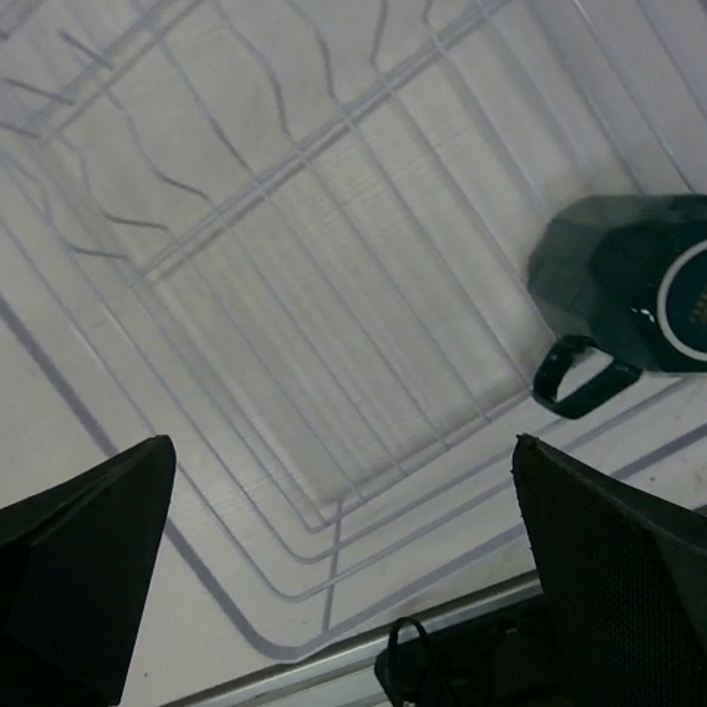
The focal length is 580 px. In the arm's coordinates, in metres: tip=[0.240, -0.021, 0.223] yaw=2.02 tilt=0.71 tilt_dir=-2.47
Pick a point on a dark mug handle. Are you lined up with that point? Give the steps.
Dark mug handle: pixel (619, 374)
Where the gripper would land if it went straight down: (407, 326)
Offset right in the picture ≈ 0.100 m
Offset up in the picture ≈ -0.007 m
Picture right, in the arm's axes = (cos(yaw), sin(yaw)) = (cos(2.02), sin(2.02)) = (-0.434, 0.901)
Picture up, in the arm's axes = (-sin(yaw), cos(yaw)) = (-0.901, -0.434)
Move = offset right * picture right + offset up * picture up = 0.100 * (-0.434, 0.901) + (-0.007) * (-0.901, -0.434) = (-0.037, 0.093) m
New position = tip + move = (0.240, -0.021) + (-0.037, 0.093) = (0.203, 0.072) m
Length of the move = sqrt((-0.037)^2 + 0.093^2) = 0.100 m
Lined up (within 0.02 m)? 0.100 >= 0.02, so no
